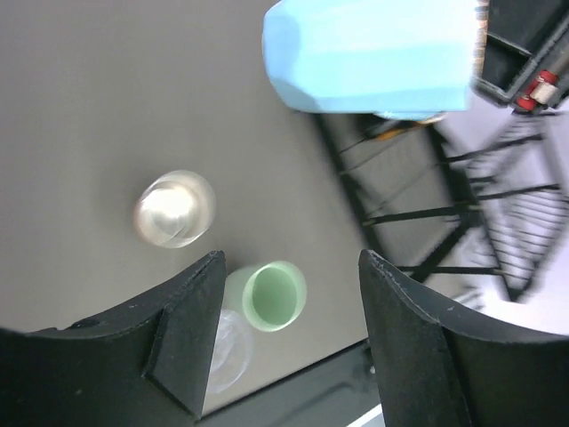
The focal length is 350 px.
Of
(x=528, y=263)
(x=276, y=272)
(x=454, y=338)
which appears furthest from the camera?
(x=528, y=263)

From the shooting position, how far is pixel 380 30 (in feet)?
0.546

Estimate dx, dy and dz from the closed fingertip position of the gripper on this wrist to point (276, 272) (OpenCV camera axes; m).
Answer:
(-0.016, 0.055, 0.294)

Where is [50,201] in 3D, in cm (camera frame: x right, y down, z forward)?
(-26.9, -1.4, 38.7)

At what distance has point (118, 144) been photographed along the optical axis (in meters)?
0.434

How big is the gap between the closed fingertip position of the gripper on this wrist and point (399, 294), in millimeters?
62

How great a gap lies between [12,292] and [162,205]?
0.179 m

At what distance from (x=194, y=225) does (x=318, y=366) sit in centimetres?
31.6

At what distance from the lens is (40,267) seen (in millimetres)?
376

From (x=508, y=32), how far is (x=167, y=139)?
40.1 centimetres

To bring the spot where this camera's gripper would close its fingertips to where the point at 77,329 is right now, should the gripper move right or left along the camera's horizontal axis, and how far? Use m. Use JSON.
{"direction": "left", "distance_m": 0.044}

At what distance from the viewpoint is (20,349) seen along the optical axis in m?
0.043

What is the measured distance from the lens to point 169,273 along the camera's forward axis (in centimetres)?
45.1

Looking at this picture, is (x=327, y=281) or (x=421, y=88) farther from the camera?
(x=327, y=281)

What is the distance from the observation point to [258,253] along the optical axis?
20.70 inches

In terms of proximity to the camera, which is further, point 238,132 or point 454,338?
point 238,132

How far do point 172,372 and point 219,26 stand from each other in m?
0.561

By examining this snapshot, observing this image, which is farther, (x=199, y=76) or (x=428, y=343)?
(x=199, y=76)

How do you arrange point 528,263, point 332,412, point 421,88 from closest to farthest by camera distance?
point 421,88, point 528,263, point 332,412

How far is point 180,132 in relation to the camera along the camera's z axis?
479mm

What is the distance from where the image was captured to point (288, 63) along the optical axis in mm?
189

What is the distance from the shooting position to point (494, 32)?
18.7cm

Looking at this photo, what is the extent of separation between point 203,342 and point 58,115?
1.334ft

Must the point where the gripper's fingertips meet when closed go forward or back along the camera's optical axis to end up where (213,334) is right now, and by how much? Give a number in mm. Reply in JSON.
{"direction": "back", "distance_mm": 19}

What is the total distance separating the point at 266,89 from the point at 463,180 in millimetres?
332

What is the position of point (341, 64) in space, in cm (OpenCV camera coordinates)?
(2.7, -7.7, 17.8)

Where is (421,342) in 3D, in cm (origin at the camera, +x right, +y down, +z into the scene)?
(2.9, 2.8, 7.6)
